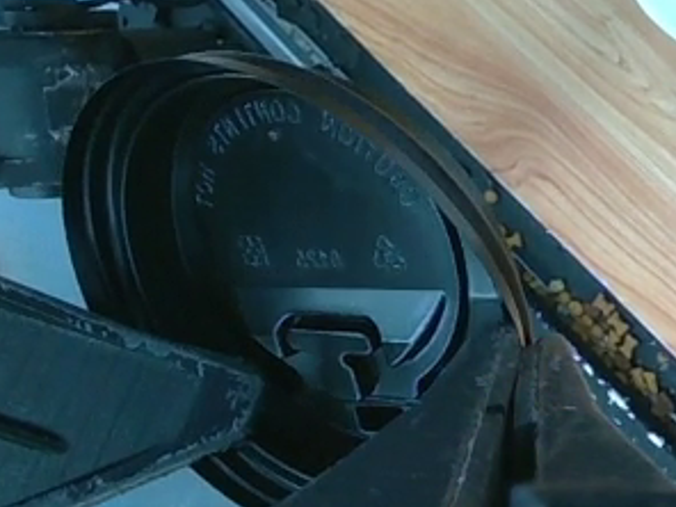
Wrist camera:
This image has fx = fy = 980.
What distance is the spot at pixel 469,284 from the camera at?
approximately 154 millimetres
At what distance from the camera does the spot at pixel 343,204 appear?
approximately 161 millimetres
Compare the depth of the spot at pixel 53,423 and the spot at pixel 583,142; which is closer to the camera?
the spot at pixel 53,423
